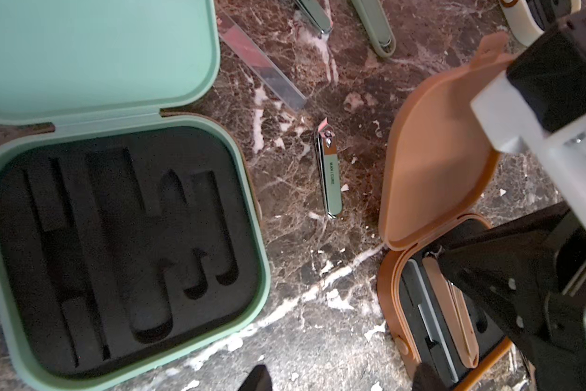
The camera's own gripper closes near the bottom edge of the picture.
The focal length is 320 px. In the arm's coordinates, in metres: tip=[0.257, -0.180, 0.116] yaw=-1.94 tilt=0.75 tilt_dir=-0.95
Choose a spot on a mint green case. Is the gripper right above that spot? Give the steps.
Mint green case: pixel (116, 260)
Spot straight below the gripper: (259, 316)
Offset right in the picture: about -0.071 m
Offset up in the picture: about 0.031 m
Picture right, in the arm's axes = (cos(yaw), sin(yaw)) = (cos(-1.94), sin(-1.94)) = (-0.361, -0.933)
Picture up, in the arm's axes = (-sin(yaw), cos(yaw)) = (0.933, -0.361)
Move = offset right * picture right + offset up * picture up = -0.071 * (-0.361, -0.933) + 0.031 * (0.933, -0.361) = (0.055, 0.055) m
Target = tip + move = (0.257, -0.180) + (0.055, 0.055) = (0.312, -0.125) m
Distance to move = sqrt(0.055^2 + 0.055^2) = 0.078 m
Lined up (within 0.02 m)? 0.078 >= 0.02, so no
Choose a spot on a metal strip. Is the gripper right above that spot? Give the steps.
Metal strip: pixel (262, 62)
Spot straight below the gripper: (259, 316)
Offset right in the picture: about -0.004 m
Offset up in the picture: about 0.146 m
Picture right, in the arm's axes = (cos(yaw), sin(yaw)) = (cos(-1.94), sin(-1.94)) = (-0.361, -0.933)
Picture up, in the arm's axes = (-sin(yaw), cos(yaw)) = (0.933, -0.361)
Move = offset right * picture right + offset up * picture up = -0.004 * (-0.361, -0.933) + 0.146 * (0.933, -0.361) = (0.138, -0.049) m
Target = tip + move = (0.257, -0.180) + (0.138, -0.049) = (0.395, -0.229) m
Distance to move = sqrt(0.138^2 + (-0.049)^2) = 0.146 m
Lined up (within 0.02 m)? 0.146 >= 0.02, so no
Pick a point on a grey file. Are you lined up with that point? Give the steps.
Grey file: pixel (431, 328)
Spot straight below the gripper: (259, 316)
Offset right in the picture: about 0.117 m
Offset up in the picture: about -0.015 m
Picture right, in the arm's axes = (cos(yaw), sin(yaw)) = (cos(-1.94), sin(-1.94)) = (-0.361, -0.933)
Picture up, in the arm's axes = (-sin(yaw), cos(yaw)) = (0.933, -0.361)
Move = offset right * picture right + offset up * picture up = 0.117 * (-0.361, -0.933) + (-0.015) * (0.933, -0.361) = (-0.056, -0.104) m
Target = tip + move = (0.257, -0.180) + (-0.056, -0.104) = (0.201, -0.284) m
Distance to move = sqrt((-0.056)^2 + (-0.104)^2) = 0.118 m
Lined up (within 0.02 m)? 0.118 >= 0.02, so no
